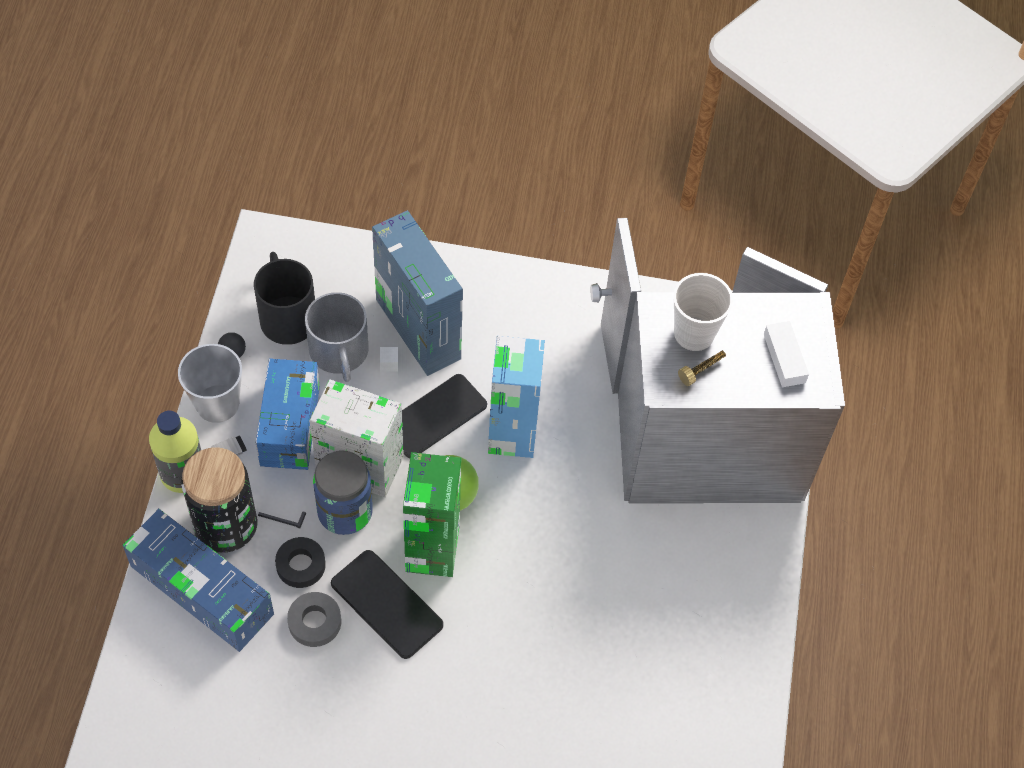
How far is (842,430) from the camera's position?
10.202ft

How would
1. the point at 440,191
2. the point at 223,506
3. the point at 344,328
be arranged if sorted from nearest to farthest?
1. the point at 223,506
2. the point at 344,328
3. the point at 440,191

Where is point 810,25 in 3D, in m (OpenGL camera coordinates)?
(0.525, 0.631, -2.990)

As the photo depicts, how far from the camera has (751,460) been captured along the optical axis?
2.243 metres

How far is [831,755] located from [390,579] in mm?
939

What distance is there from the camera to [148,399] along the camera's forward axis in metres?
3.087

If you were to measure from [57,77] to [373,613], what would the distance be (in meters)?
1.696

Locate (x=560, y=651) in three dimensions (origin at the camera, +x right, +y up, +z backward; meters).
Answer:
(0.064, -0.352, -2.234)

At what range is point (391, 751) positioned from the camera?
7.078ft

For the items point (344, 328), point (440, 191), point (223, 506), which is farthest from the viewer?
point (440, 191)

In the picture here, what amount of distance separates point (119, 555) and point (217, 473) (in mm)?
834

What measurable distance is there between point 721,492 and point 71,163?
164.9 cm

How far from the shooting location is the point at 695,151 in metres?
3.189

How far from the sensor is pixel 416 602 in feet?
7.388

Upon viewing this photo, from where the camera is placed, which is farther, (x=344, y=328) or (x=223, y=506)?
(x=344, y=328)

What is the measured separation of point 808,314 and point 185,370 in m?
0.848

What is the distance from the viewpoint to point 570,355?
8.081 feet

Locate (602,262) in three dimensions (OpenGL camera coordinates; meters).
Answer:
(0.174, 0.234, -3.276)

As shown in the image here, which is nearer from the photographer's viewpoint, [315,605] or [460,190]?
[315,605]

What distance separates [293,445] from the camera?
229.4cm

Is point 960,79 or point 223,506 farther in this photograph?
point 960,79

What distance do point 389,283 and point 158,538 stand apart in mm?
481

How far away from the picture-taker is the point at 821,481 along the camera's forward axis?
10.023ft
